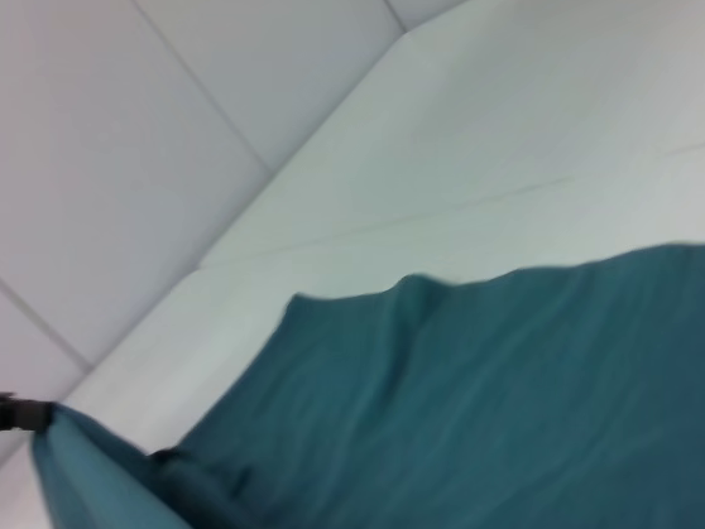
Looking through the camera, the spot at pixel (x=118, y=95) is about 99.4 centimetres away.
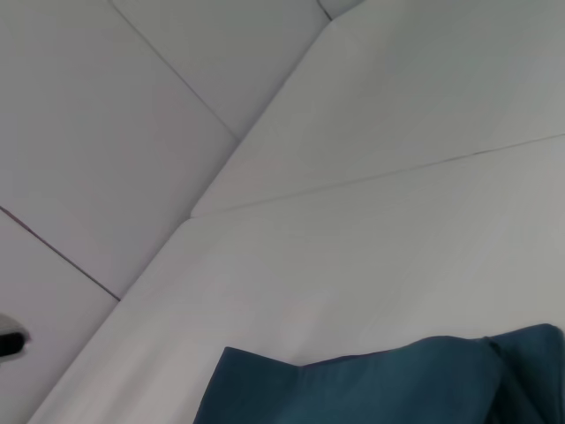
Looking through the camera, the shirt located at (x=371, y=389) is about 36.9 centimetres away.
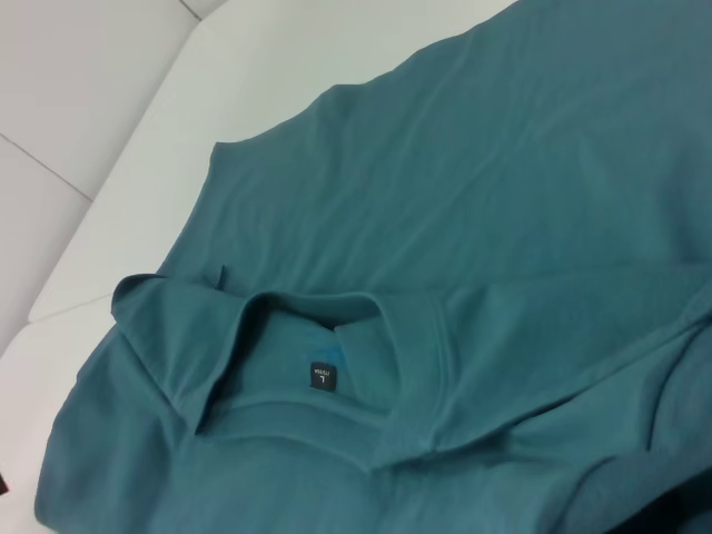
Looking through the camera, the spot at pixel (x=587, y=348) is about 27.6 centimetres away.
